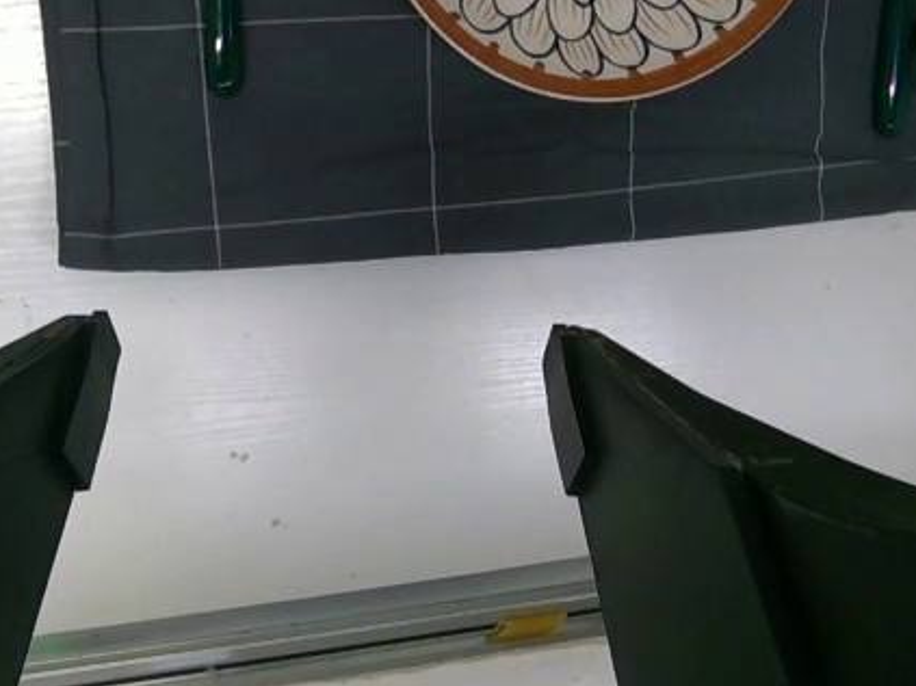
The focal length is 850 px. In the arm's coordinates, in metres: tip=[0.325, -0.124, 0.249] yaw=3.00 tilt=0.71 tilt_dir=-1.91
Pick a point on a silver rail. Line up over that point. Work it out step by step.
Silver rail: at (317, 639)
Going straight down, the gripper lands at: (259, 186)
Error right in the picture ≈ 0.026 m
Error up in the picture ≈ -0.238 m
Picture right, in the arm's axes = (cos(yaw), sin(yaw)) = (cos(3.00), sin(3.00)) = (-0.990, 0.141)
Picture up, in the arm's axes = (-sin(yaw), cos(yaw)) = (-0.141, -0.990)
Move = error right × picture right + error up × picture up = 0.026 × (-0.990, 0.141) + (-0.238) × (-0.141, -0.990) = (0.008, 0.239) m
Goal = tip + move = (0.325, -0.124) + (0.008, 0.239) = (0.333, 0.115) m
Length of the move = √(0.008² + 0.239²) = 0.239 m
Lined up to begin with (within 0.02 m)? 0.239 ≥ 0.02, so no
